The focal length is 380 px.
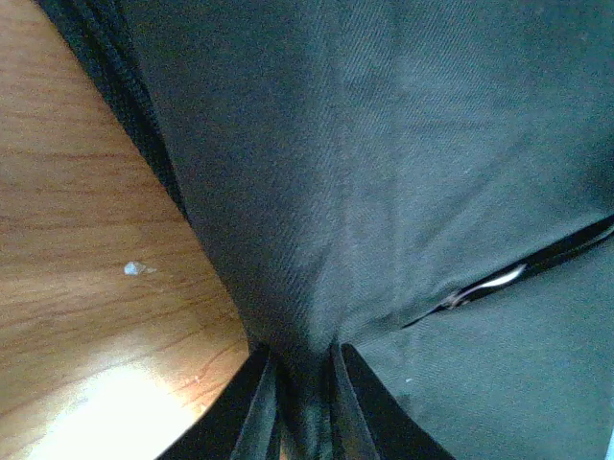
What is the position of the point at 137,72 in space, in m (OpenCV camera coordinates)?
(-0.045, -0.043, 0.101)

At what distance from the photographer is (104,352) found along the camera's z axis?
0.104 metres

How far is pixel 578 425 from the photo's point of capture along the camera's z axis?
0.187m

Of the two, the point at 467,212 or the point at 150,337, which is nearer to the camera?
the point at 150,337

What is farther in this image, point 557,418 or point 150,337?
point 557,418

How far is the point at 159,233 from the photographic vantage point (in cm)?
11.4

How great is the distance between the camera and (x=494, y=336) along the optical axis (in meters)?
0.172

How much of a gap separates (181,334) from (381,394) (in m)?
0.077

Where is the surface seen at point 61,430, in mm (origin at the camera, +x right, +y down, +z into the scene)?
(-63, 52, 97)

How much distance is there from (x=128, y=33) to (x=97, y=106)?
21 mm

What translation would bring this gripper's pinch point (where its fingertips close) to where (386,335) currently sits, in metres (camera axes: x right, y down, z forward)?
(0.031, 0.006, 0.049)

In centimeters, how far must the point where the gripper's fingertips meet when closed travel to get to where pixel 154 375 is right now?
5.0

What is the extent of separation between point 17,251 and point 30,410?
0.040 m

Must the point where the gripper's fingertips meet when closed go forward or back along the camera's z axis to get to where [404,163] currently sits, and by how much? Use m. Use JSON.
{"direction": "forward", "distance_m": 0.045}

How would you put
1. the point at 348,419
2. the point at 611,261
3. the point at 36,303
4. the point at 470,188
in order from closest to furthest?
1. the point at 348,419
2. the point at 36,303
3. the point at 470,188
4. the point at 611,261

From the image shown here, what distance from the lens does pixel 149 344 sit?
112 mm

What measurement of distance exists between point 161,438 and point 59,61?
0.365ft

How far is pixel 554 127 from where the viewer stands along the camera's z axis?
18.1 cm

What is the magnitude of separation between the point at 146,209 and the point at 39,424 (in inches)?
2.41

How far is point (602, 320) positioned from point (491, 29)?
16.1 centimetres

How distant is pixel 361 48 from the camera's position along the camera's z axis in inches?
4.67

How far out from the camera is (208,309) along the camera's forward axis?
0.126 meters

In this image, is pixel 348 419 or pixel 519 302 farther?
pixel 519 302

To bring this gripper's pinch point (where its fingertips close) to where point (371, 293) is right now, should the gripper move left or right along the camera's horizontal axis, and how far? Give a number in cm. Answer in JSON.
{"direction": "right", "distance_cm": 2.4}

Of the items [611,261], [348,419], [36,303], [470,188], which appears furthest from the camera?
[611,261]

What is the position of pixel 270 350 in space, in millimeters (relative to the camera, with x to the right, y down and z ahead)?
(-7, 26, 84)

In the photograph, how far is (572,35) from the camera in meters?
0.172
